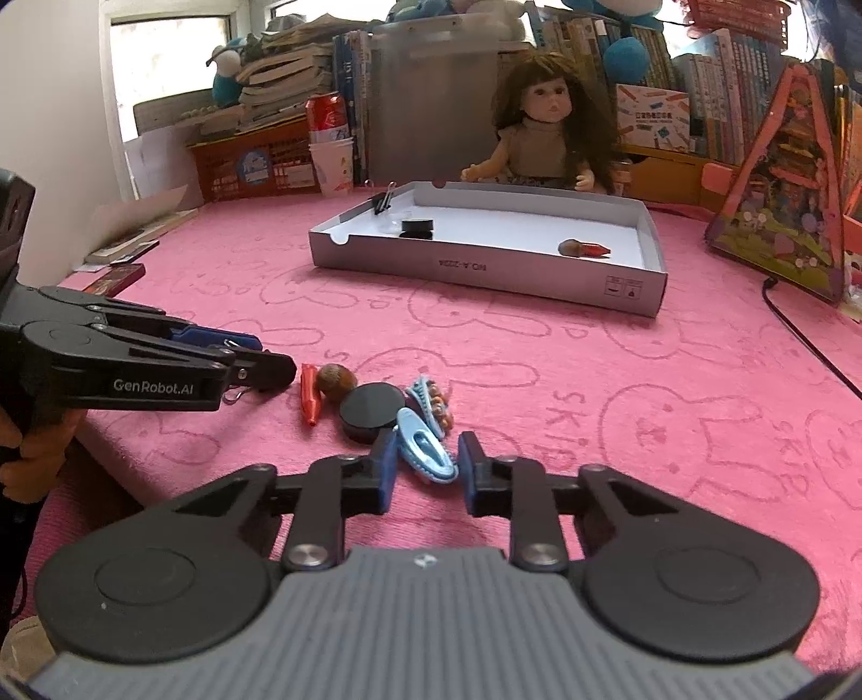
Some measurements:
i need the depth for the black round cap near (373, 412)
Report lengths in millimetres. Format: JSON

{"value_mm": 189}

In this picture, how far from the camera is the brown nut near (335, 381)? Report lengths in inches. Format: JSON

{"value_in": 7.9}

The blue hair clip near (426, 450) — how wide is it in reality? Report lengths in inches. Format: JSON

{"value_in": 0.6}

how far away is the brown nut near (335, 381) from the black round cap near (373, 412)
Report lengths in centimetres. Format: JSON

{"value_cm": 2.7}

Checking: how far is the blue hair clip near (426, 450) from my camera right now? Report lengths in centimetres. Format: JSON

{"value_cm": 16.3}

